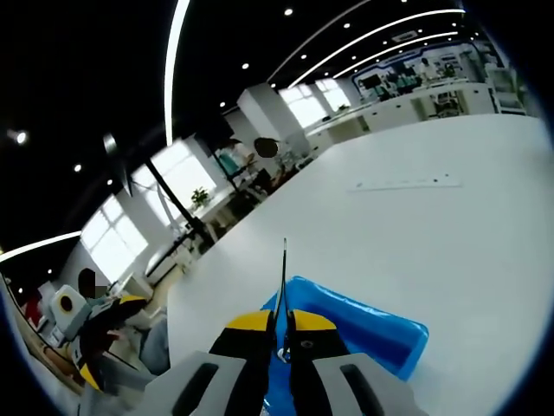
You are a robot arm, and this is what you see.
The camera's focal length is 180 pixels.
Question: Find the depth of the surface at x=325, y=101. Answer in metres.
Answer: Around 5.31 meters.

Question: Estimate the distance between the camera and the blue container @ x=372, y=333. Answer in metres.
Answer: Close to 0.14 meters.

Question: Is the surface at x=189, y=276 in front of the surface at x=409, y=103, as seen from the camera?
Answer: Yes.

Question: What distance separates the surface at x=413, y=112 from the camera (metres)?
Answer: It's roughly 1.49 meters from the lens.

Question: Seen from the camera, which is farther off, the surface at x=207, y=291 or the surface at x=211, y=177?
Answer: The surface at x=211, y=177 is the more distant one.

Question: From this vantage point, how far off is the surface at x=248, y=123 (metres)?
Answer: Roughly 4.38 meters.

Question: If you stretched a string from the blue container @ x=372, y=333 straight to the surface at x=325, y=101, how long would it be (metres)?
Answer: Around 6.94 meters.

